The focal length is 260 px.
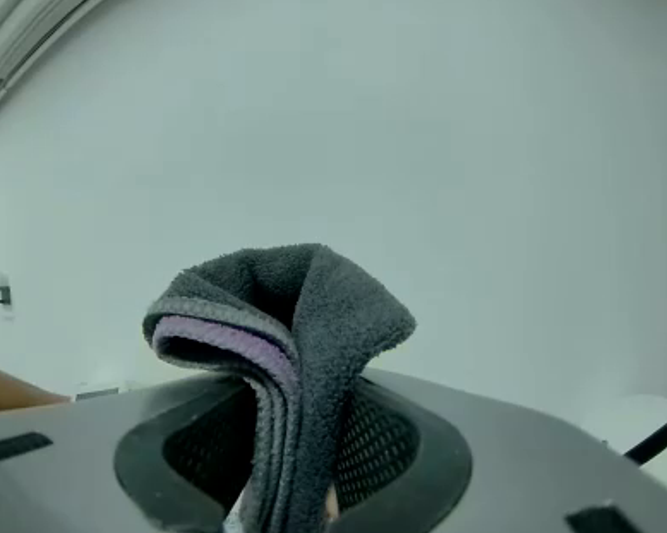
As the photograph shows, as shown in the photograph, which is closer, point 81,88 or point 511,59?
point 511,59

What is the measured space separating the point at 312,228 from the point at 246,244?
0.559ft

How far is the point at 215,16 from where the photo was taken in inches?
23.48

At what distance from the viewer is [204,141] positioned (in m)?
0.612

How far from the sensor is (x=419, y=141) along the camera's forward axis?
563 mm

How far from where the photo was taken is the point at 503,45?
52.2 cm

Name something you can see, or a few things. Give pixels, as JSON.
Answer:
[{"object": "folded grey cloth", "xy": [304, 316]}]

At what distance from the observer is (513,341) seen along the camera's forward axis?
554mm

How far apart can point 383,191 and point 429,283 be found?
23.2 cm

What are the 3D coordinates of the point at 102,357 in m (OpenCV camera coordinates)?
(-0.752, 0.328, 0.649)

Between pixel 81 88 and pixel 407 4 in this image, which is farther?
pixel 81 88

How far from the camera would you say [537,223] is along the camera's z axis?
539 mm

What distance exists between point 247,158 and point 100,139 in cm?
65.2

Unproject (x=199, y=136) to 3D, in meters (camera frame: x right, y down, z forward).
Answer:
(-0.375, -0.366, 0.614)

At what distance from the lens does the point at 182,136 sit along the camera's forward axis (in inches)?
24.32

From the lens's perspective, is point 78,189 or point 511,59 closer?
point 511,59

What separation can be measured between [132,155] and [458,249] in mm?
976

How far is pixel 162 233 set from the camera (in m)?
0.625
